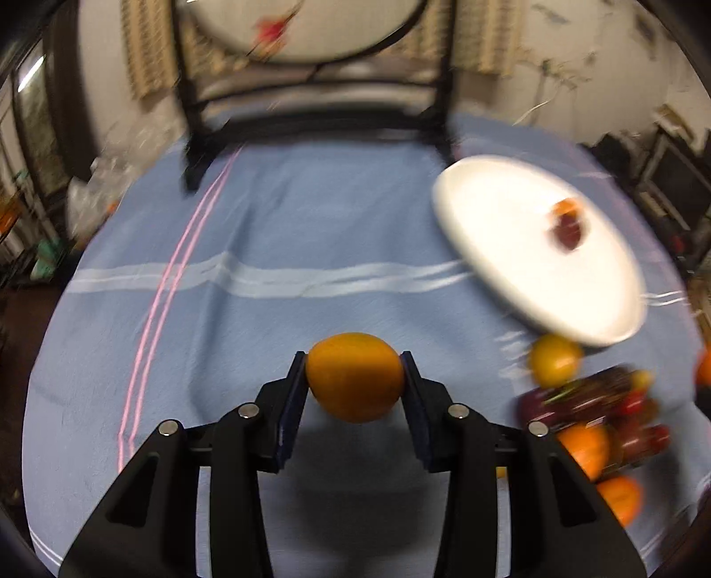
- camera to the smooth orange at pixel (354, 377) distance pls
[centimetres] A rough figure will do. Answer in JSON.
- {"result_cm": 10}
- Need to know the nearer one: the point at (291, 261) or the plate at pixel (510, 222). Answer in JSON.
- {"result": "point at (291, 261)"}
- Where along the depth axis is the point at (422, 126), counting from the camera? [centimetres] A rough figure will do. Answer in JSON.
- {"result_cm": 31}
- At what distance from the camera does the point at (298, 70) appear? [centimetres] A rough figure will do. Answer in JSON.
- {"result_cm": 25}
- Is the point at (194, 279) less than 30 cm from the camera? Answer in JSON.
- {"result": true}
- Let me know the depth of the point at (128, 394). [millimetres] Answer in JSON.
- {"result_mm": 140}
